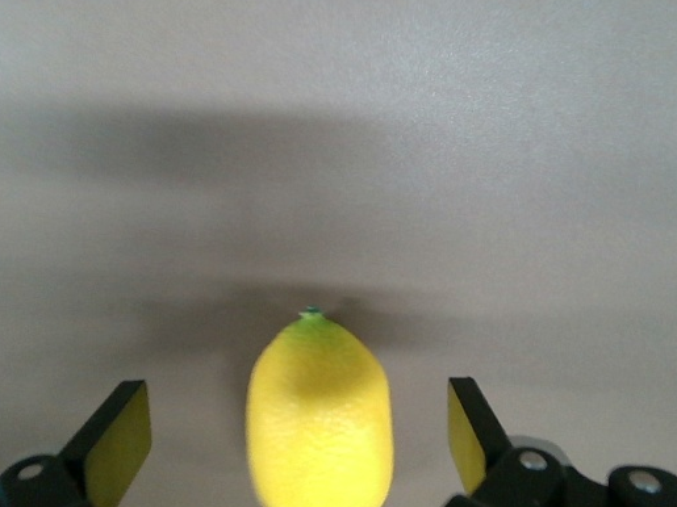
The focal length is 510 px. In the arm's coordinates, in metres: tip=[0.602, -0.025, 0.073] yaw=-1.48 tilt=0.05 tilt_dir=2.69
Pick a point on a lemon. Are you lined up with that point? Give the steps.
Lemon: at (318, 414)
Going straight down, the gripper lands at: (308, 326)
Offset right in the picture ≈ 0.005 m
Offset up in the picture ≈ -0.022 m
Picture right, in the arm's axes = (cos(yaw), sin(yaw)) = (cos(-1.48), sin(-1.48)) = (0.091, -0.996)
Picture up, in the arm's axes = (-sin(yaw), cos(yaw)) = (0.996, 0.091)
Move = offset right · picture right + offset up · picture up = 0.005 · (0.091, -0.996) + (-0.022) · (0.996, 0.091) = (-0.021, -0.007) m
Target = tip + move = (0.602, -0.025) + (-0.021, -0.007) = (0.581, -0.032) m
Length of the move = √((-0.021)² + (-0.007)²) = 0.022 m
Lined up (within 0.02 m)? 0.022 ≥ 0.02, so no
